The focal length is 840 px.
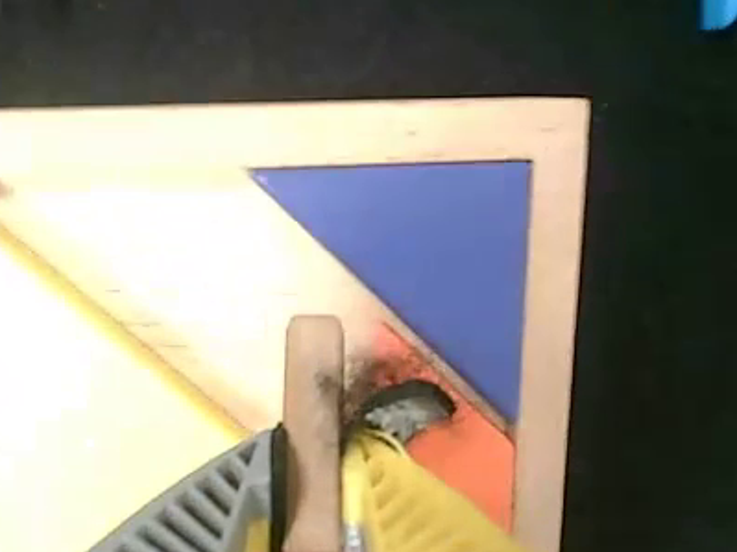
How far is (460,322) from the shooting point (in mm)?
152

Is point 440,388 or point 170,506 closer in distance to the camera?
point 170,506

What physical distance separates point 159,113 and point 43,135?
0.061 feet

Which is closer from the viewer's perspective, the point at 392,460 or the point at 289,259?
the point at 392,460

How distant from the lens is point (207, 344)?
0.476ft

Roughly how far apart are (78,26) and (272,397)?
0.07m

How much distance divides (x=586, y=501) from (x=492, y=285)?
50 mm

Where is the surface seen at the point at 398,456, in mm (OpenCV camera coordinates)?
(4, 27, 124)

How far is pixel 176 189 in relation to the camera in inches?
5.48

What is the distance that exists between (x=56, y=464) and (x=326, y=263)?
0.06 m

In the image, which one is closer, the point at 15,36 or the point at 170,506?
the point at 170,506

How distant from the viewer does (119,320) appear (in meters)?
0.14

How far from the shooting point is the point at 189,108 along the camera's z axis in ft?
0.45

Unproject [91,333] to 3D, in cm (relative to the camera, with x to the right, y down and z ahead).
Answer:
(-4.7, 1.0, 14.0)

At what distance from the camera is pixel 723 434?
0.17 meters

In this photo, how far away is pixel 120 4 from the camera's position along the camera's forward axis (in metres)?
0.13

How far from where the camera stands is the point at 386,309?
150mm
